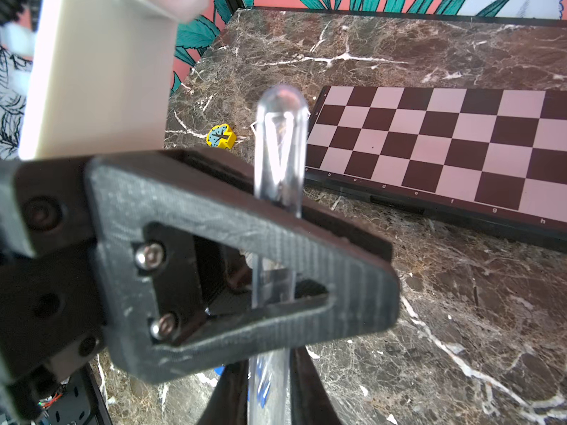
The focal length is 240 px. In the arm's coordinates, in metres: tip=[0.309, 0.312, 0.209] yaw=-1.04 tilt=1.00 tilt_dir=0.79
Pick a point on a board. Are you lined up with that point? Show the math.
Board: pixel (452, 151)
Spot straight below the gripper: (266, 353)
Offset right in the image ≈ 0.150 m
Offset up in the image ≈ 0.176 m
Image right, in the arm's axes = (cos(yaw), sin(yaw)) = (cos(-1.04), sin(-1.04)) = (0.506, -0.862)
Image up, in the arm's axes = (-sin(yaw), cos(yaw)) = (0.862, 0.506)
Move = offset right × image right + offset up × image up = 0.150 × (0.506, -0.862) + 0.176 × (0.862, 0.506) = (0.228, -0.040) m
Target = tip + move = (0.309, 0.312) + (0.228, -0.040) = (0.537, 0.272) m
Length of the move = √(0.228² + (-0.040)²) = 0.231 m
Lined up (within 0.02 m)? 0.231 ≥ 0.02, so no
